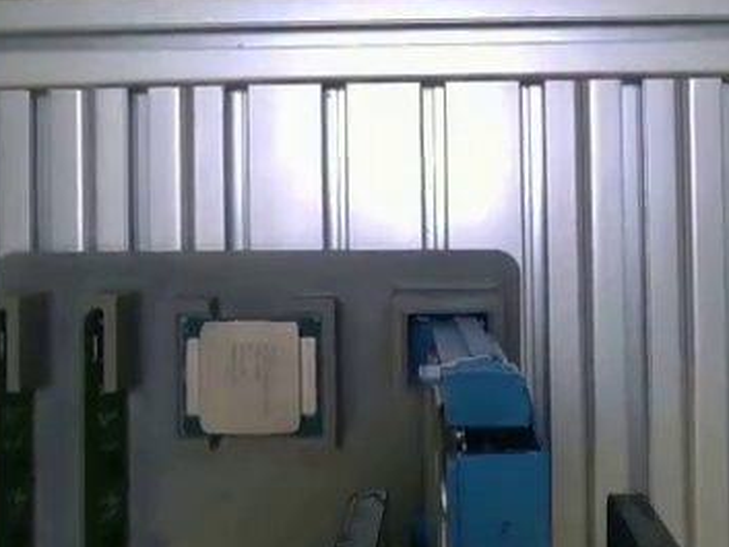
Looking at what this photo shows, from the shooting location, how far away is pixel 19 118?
0.333 m

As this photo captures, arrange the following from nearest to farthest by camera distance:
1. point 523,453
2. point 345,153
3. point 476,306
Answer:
point 523,453
point 476,306
point 345,153

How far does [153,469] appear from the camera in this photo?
326mm

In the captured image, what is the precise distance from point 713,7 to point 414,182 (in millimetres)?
138

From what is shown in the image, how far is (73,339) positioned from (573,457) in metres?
0.199

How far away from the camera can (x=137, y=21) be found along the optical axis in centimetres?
32.4

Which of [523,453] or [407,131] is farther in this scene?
[407,131]

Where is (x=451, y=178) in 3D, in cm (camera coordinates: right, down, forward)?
(3.5, -3.8, 31.9)

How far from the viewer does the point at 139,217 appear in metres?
0.332

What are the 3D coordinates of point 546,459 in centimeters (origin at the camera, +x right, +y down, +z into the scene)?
(3.6, 3.7, 16.3)

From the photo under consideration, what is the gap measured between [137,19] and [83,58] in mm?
27

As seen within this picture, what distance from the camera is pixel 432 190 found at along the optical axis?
1.054 feet

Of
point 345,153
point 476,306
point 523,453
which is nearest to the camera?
point 523,453

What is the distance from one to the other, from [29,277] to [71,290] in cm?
1.7

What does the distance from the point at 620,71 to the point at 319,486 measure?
0.200m

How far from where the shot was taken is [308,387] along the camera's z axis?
305 millimetres

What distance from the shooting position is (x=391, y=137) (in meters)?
0.320

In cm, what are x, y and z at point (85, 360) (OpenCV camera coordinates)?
(-9.7, 3.0, 29.7)

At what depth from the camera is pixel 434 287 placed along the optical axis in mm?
312

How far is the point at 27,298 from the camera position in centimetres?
31.0

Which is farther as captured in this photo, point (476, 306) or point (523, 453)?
point (476, 306)

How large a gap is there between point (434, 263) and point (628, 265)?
0.254 ft

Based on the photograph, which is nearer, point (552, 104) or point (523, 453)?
point (523, 453)
